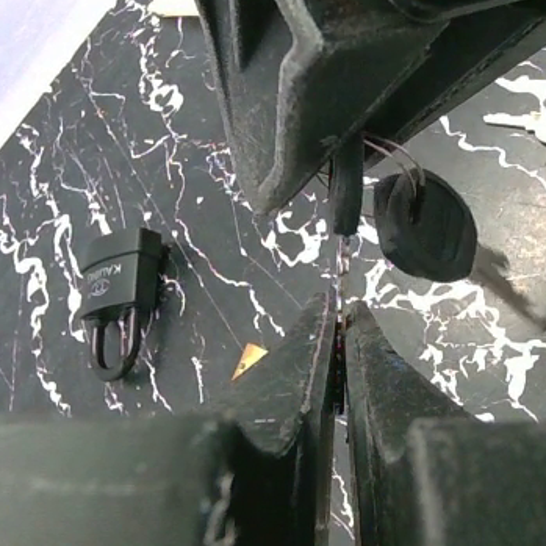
**In standard image coordinates, is the x value of the black padlock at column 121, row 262 greater than half the image width?**
no

**If the robot kept only the left half of the image, would the black padlock still be visible?**
yes

